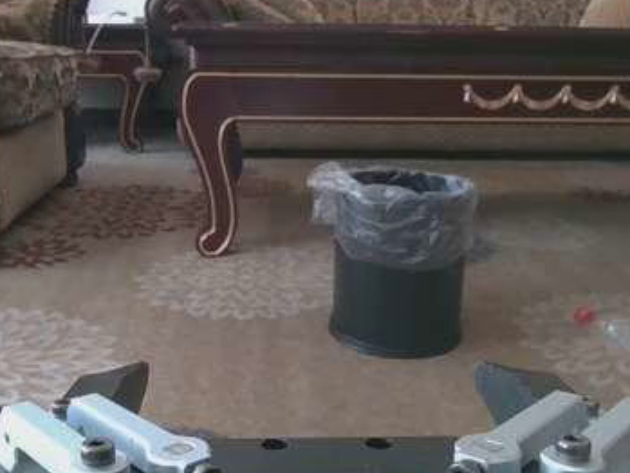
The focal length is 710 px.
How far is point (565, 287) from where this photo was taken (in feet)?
4.828

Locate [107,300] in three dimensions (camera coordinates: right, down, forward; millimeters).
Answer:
(-393, 121, 1328)

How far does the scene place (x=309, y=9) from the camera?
9.136 feet

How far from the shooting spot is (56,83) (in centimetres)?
175.2

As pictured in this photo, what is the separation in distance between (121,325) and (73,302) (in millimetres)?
153

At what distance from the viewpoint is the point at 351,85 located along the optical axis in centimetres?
152.0

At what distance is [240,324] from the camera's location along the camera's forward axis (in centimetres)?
124.8

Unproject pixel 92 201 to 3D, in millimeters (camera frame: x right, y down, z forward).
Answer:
(-656, -104, 2061)

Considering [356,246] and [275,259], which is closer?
[356,246]

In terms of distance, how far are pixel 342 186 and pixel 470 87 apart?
0.584 m

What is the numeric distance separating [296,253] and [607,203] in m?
1.085

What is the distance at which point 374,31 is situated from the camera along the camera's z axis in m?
1.459

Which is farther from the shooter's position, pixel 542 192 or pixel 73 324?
pixel 542 192

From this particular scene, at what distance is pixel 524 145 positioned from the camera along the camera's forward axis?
2806mm

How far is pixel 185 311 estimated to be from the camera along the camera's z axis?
1.293 metres

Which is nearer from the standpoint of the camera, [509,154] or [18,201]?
[18,201]

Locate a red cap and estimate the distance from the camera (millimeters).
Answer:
[583,316], 1252 millimeters

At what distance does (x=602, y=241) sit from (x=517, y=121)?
1.389 ft
